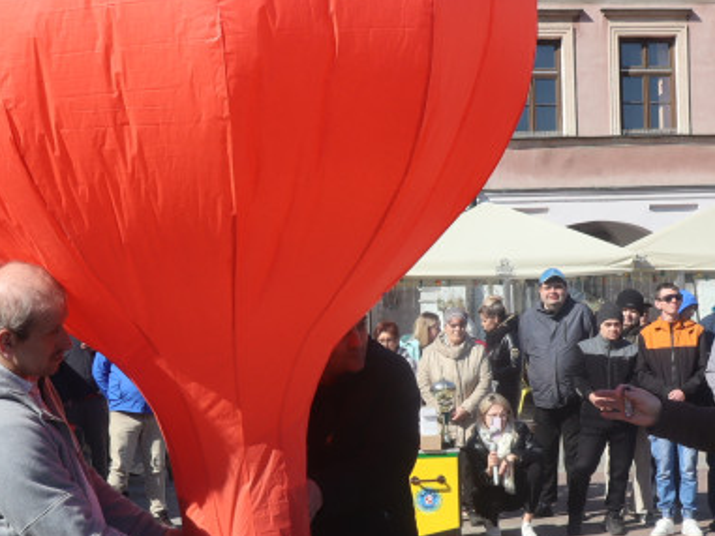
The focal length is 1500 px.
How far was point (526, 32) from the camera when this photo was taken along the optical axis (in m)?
3.98

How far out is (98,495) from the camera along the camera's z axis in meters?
4.21

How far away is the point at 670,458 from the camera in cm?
1199

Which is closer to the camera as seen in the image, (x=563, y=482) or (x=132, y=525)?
(x=132, y=525)

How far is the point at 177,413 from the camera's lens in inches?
153

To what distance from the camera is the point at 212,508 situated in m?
3.91

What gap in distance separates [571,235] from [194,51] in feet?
42.7

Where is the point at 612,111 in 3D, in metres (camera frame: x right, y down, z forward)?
(4.98, -3.04, 29.58)

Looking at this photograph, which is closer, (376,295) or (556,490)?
(376,295)

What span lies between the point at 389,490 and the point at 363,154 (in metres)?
1.52

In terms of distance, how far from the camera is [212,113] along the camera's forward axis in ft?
11.2

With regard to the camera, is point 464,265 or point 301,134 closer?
point 301,134

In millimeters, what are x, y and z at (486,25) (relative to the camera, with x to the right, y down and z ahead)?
(319, -593, 3746)

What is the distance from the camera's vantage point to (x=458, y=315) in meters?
12.8

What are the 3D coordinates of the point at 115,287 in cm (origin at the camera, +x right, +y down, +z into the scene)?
(-59, 5, 370)

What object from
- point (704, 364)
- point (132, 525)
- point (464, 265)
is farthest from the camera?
point (464, 265)

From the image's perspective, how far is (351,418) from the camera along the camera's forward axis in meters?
4.68

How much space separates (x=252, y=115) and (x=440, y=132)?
20.2 inches

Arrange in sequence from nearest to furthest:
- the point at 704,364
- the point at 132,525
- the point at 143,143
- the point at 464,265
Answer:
the point at 143,143 → the point at 132,525 → the point at 704,364 → the point at 464,265

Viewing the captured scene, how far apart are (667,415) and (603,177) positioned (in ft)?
83.6

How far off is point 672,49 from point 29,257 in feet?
90.5

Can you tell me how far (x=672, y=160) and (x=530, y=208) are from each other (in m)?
3.09

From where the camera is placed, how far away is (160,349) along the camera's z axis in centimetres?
379
